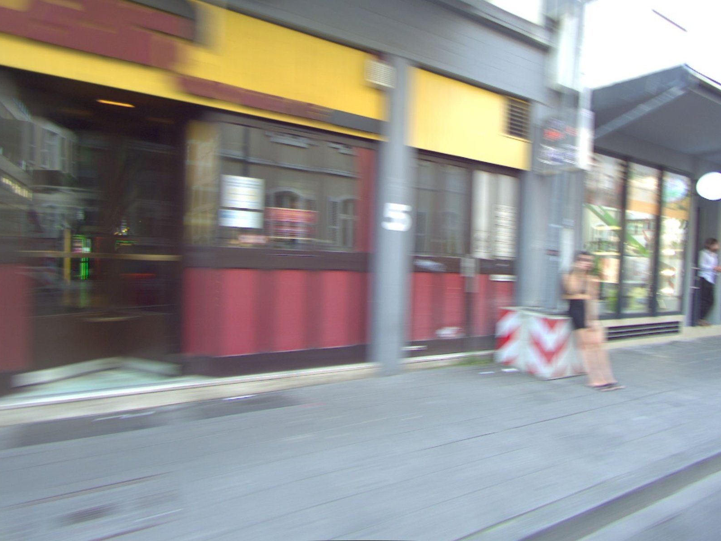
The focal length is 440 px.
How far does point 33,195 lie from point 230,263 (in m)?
2.33

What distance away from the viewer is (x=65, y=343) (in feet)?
13.7

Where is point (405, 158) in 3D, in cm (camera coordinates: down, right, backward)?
(-127, 53, -521)

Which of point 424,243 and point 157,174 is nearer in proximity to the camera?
point 157,174

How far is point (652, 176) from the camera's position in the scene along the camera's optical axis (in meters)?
8.03

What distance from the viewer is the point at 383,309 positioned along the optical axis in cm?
514

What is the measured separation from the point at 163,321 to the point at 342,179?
2.76 meters

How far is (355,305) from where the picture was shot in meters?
5.15

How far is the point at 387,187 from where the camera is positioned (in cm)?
508

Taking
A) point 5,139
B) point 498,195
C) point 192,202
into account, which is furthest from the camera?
point 498,195

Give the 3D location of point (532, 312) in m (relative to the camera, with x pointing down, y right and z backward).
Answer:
(0.51, 2.16, -5.54)

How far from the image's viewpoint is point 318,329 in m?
4.90

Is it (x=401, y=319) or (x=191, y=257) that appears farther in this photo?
(x=401, y=319)

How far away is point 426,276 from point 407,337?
2.66 feet

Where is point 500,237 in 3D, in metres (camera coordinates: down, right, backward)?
(-0.44, 1.99, -6.28)

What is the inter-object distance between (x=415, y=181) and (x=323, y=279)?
173 inches

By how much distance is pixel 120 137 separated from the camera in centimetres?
442

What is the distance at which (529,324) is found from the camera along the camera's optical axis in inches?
215

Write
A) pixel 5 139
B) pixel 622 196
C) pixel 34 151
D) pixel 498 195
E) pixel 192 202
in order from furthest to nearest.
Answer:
pixel 622 196 > pixel 498 195 > pixel 34 151 > pixel 192 202 > pixel 5 139

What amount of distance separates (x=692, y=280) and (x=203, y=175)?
379 inches

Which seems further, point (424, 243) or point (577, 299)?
point (424, 243)

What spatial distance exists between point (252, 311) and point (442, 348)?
2.67 meters

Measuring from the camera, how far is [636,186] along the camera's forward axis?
7.83 m
